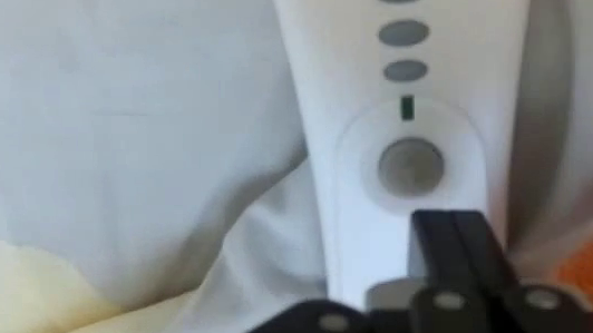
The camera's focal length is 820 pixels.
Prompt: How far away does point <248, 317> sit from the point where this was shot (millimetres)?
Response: 227 mm

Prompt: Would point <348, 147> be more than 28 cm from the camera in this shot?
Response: no

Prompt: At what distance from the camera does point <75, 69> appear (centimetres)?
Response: 22.6 cm

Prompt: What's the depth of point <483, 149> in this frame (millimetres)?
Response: 179 mm

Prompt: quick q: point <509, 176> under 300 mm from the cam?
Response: yes

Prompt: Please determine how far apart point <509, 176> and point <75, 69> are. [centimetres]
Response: 12.0 cm

